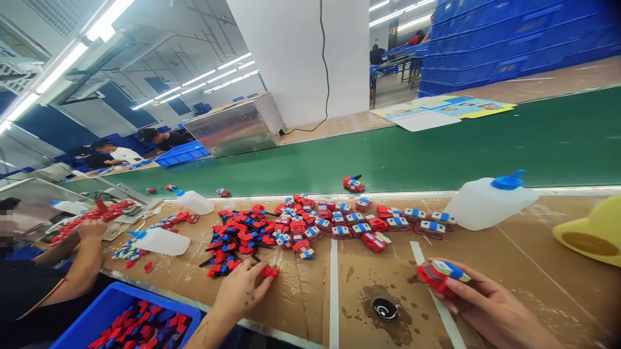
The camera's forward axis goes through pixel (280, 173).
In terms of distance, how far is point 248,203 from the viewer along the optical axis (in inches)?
25.42

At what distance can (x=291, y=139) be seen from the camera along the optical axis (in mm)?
1176

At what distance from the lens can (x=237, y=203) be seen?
676 mm

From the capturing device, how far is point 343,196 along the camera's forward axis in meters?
0.52

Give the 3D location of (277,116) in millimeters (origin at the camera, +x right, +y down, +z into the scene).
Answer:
(-25, -574, 1147)

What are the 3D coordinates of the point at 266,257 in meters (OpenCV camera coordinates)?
(-0.041, 0.318, 0.437)

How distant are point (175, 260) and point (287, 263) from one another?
424mm

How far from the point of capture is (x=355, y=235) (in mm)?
388

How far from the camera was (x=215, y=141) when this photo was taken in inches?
79.74

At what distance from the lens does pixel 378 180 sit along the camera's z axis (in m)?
1.34

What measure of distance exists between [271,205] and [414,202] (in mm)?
455

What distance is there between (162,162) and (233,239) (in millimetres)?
1605

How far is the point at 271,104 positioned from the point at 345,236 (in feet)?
3.77

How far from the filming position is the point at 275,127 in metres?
1.08

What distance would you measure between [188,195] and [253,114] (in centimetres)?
70.2

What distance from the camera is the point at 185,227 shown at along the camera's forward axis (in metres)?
0.67

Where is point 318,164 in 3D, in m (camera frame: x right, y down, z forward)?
(0.373, -0.120, 1.522)

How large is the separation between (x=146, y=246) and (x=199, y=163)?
1126 mm
